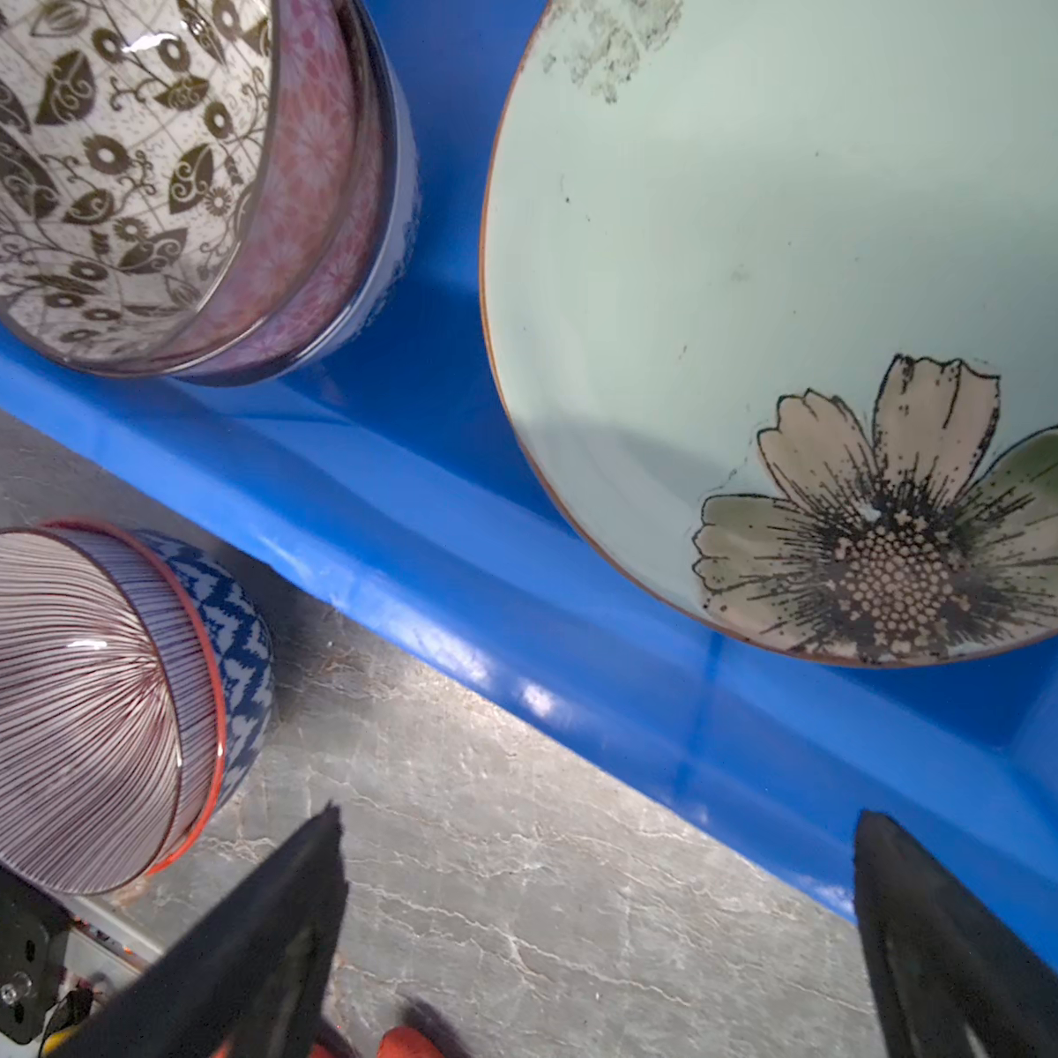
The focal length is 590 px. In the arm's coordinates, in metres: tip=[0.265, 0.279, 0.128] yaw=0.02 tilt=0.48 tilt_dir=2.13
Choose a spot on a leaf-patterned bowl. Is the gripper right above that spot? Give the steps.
Leaf-patterned bowl: at (144, 145)
Going straight down, the gripper lands at: (618, 787)
Error right in the image: about -0.157 m
Error up in the image: about 0.151 m
Image right, in the arm's axes = (cos(yaw), sin(yaw)) = (cos(0.02), sin(0.02)) = (1.000, 0.020)
Image up, in the arm's axes = (-sin(yaw), cos(yaw)) = (-0.020, 1.000)
Move = error right * image right + error up * image up = -0.157 * (1.000, 0.020) + 0.151 * (-0.020, 1.000) = (-0.160, 0.148) m
Target = tip + move = (0.265, 0.279) + (-0.160, 0.148) = (0.105, 0.427) m
Length of the move = sqrt((-0.160)^2 + 0.148^2) = 0.218 m
Lined up (within 0.02 m)? 0.218 >= 0.02, so no
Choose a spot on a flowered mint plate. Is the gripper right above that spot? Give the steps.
Flowered mint plate: at (937, 280)
Going straight down, the gripper lands at: (618, 787)
Error right in the image: about 0.069 m
Error up in the image: about 0.102 m
Image right, in the arm's axes = (cos(yaw), sin(yaw)) = (cos(0.02), sin(0.02)) = (1.000, 0.020)
Image up, in the arm's axes = (-sin(yaw), cos(yaw)) = (-0.020, 1.000)
Move = error right * image right + error up * image up = 0.069 * (1.000, 0.020) + 0.102 * (-0.020, 1.000) = (0.067, 0.103) m
Target = tip + move = (0.265, 0.279) + (0.067, 0.103) = (0.332, 0.382) m
Length of the move = sqrt(0.067^2 + 0.103^2) = 0.123 m
Lined up (within 0.02 m)? 0.123 >= 0.02, so no
